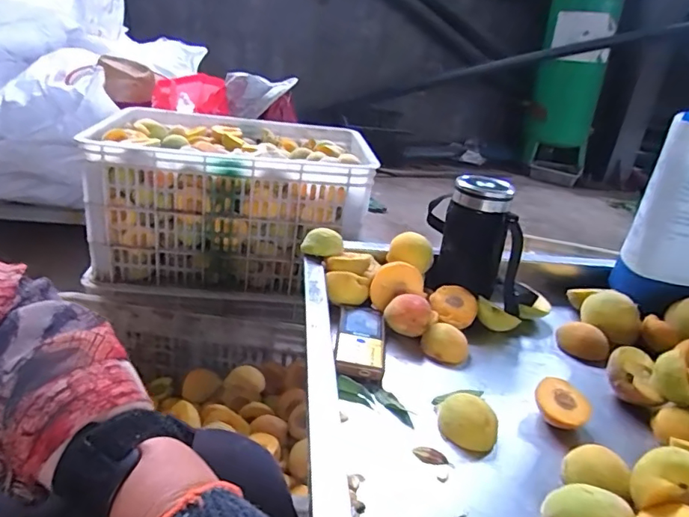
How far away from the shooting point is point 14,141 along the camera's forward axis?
1357 millimetres

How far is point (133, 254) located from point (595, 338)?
726 millimetres

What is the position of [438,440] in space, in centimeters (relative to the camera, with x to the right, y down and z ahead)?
(8.8, 17.2, 48.5)

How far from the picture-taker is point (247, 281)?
36.12 inches

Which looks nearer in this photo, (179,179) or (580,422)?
(580,422)

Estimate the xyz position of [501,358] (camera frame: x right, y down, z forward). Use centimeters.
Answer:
(19.4, 12.4, 64.0)

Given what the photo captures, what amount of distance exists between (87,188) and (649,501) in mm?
828

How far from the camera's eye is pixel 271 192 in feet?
2.764

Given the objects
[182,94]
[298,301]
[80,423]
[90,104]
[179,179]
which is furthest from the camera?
[182,94]

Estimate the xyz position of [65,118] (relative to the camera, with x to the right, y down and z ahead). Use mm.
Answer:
(-749, -375, 1275)

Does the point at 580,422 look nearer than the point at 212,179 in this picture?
Yes

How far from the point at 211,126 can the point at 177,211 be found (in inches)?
11.65

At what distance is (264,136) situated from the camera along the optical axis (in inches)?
41.89

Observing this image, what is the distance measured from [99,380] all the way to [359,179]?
661 mm

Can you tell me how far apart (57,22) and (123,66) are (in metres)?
0.375

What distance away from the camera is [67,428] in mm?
223

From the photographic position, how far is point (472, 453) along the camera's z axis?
476 mm

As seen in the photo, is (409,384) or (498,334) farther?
(498,334)

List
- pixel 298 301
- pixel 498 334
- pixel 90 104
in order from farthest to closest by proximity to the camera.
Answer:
1. pixel 90 104
2. pixel 298 301
3. pixel 498 334

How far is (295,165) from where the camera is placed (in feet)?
2.705

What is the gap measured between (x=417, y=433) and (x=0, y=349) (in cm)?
37.1

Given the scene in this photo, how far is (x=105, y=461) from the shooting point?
21.3cm

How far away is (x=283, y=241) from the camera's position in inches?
34.87
